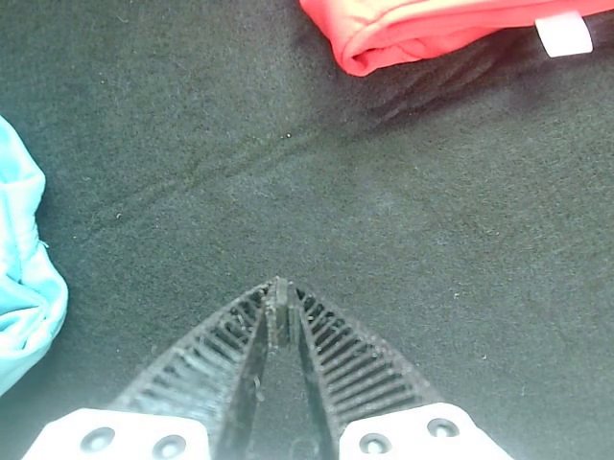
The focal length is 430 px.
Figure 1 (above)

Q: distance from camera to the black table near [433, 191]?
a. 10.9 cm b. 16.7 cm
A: b
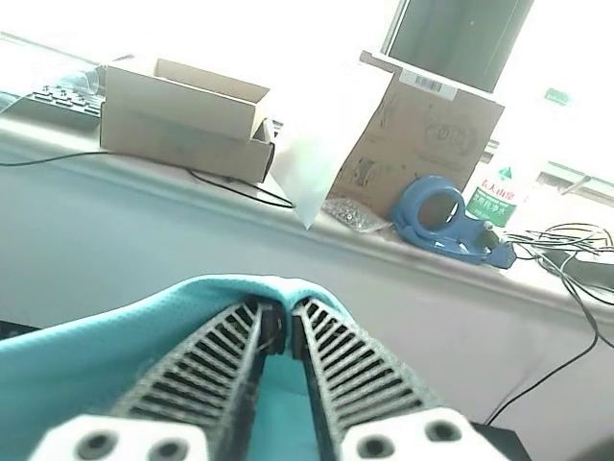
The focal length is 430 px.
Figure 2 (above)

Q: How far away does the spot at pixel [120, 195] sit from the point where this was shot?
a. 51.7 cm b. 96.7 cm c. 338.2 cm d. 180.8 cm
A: a
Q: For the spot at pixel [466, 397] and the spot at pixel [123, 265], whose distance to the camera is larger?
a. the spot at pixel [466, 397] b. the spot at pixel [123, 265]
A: a
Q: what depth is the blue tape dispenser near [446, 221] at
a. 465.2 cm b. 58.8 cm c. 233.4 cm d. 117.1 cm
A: b
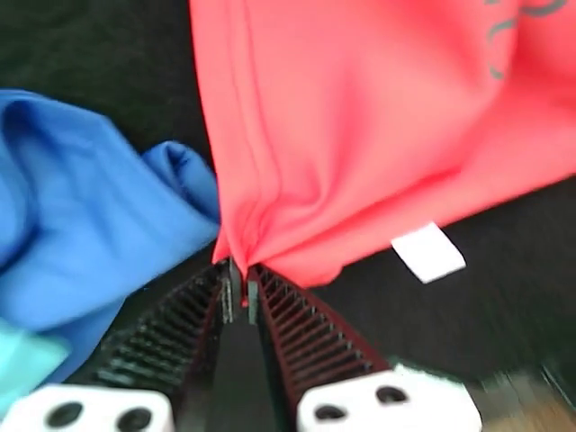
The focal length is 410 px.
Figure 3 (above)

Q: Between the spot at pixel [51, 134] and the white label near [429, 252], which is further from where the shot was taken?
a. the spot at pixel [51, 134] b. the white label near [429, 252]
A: b
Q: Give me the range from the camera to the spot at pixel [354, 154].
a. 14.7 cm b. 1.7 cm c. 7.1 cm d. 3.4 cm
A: a
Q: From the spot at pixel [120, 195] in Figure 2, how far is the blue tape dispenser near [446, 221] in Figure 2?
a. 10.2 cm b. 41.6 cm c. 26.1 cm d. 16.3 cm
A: b
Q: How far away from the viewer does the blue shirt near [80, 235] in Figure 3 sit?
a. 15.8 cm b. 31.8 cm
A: a
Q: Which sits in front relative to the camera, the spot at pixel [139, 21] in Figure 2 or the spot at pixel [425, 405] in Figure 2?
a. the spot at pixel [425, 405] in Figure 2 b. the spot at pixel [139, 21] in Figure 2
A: a
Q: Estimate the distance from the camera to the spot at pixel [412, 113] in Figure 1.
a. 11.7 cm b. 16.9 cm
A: b
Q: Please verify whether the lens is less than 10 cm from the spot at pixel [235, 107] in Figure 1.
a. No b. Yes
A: a
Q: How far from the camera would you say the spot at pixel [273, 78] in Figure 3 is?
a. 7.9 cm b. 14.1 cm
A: b
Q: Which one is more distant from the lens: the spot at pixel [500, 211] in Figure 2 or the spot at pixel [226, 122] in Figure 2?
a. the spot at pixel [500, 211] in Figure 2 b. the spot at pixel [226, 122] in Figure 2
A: a
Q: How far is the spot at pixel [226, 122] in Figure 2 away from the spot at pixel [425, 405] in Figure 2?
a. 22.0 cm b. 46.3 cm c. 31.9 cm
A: b
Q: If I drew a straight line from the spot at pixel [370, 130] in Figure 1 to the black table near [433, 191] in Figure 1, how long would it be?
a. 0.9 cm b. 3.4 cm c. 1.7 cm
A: b
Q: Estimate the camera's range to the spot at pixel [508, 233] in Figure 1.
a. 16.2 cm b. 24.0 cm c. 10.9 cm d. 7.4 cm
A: a
